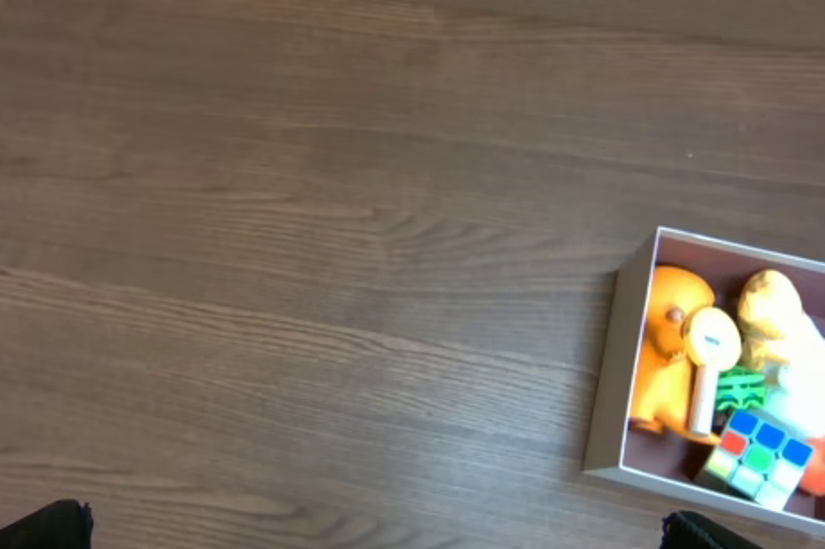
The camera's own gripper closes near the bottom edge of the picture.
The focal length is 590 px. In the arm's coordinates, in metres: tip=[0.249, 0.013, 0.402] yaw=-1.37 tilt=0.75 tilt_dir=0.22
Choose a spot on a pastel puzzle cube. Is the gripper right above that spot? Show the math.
Pastel puzzle cube: pixel (757, 460)
Where the gripper would land: (387, 505)
Offset right in the picture ≈ 0.274 m
Offset up in the picture ≈ 0.033 m
Picture right, in the arm's axes = (cos(yaw), sin(yaw)) = (cos(-1.37), sin(-1.37)) = (0.199, -0.980)
Picture up, in the arm's axes = (-sin(yaw), cos(yaw)) = (0.980, 0.199)
Move = offset right * picture right + offset up * picture up = 0.274 * (0.199, -0.980) + 0.033 * (0.980, 0.199) = (0.087, -0.262) m
Target = tip + move = (0.249, 0.013) + (0.087, -0.262) = (0.336, -0.249) m
Length of the move = sqrt(0.087^2 + (-0.262)^2) = 0.276 m
Lined up (within 0.02 m)? 0.276 >= 0.02, so no
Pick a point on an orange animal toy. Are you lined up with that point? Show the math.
Orange animal toy: pixel (682, 295)
Where the gripper would land: (387, 505)
Offset right in the picture ≈ 0.237 m
Offset up in the picture ≈ 0.163 m
Picture right, in the arm's axes = (cos(yaw), sin(yaw)) = (cos(-1.37), sin(-1.37)) = (0.199, -0.980)
Picture up, in the arm's axes = (-sin(yaw), cos(yaw)) = (0.980, 0.199)
Move = offset right * picture right + offset up * picture up = 0.237 * (0.199, -0.980) + 0.163 * (0.980, 0.199) = (0.207, -0.200) m
Target = tip + move = (0.249, 0.013) + (0.207, -0.200) = (0.456, -0.187) m
Length of the move = sqrt(0.207^2 + (-0.200)^2) = 0.288 m
Lined up (within 0.02 m)? 0.288 >= 0.02, so no
